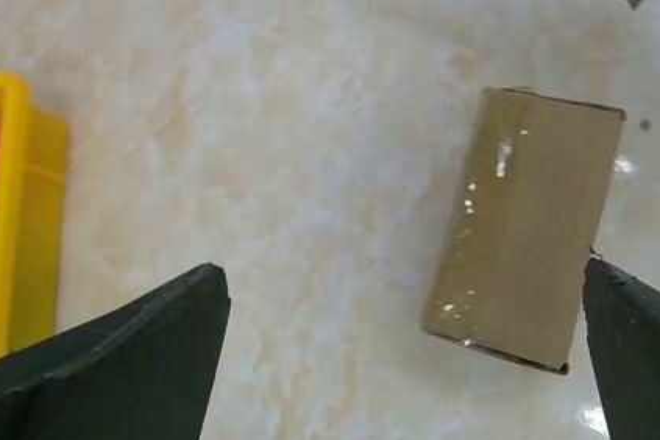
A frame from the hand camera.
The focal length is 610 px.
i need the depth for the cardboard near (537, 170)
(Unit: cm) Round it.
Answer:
25 cm
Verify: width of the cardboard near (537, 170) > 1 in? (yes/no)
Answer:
Yes
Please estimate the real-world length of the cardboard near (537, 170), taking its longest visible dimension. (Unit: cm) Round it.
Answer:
11 cm
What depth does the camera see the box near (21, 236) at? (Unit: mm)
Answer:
389 mm
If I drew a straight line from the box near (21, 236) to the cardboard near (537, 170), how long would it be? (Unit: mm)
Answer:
331 mm
